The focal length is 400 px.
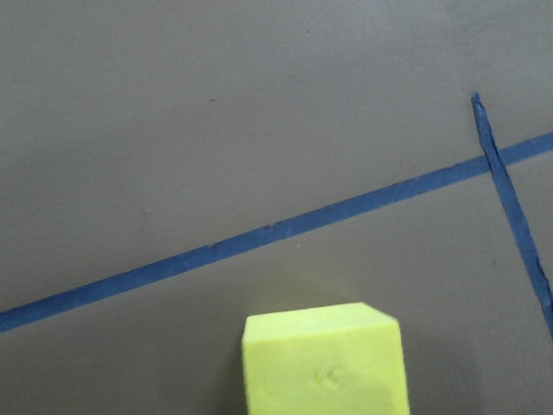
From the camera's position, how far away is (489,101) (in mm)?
232

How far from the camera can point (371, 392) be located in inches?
6.13

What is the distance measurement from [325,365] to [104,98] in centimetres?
17.9

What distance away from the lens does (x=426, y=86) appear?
23.1 centimetres

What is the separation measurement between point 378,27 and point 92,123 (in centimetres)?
17.0

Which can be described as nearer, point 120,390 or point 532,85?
point 120,390

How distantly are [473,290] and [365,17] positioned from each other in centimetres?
16.6

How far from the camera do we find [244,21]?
23.0 cm

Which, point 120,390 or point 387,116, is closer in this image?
point 120,390

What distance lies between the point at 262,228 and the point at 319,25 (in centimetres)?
12.2

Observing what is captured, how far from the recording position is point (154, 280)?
0.213m

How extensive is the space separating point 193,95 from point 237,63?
3.1cm

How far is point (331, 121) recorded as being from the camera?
22.6 centimetres

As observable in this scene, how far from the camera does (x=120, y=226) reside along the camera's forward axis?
0.215 metres

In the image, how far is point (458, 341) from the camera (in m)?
0.217

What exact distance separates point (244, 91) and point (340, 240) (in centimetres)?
9.9

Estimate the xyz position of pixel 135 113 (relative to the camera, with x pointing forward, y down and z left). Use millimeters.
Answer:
(221, -53, 78)

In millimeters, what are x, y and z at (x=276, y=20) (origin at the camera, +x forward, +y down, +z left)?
(231, -109, 0)

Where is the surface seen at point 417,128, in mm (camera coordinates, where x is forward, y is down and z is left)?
(228, -46, -80)

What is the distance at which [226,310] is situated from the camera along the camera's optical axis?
213mm

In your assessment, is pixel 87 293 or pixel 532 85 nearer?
pixel 87 293
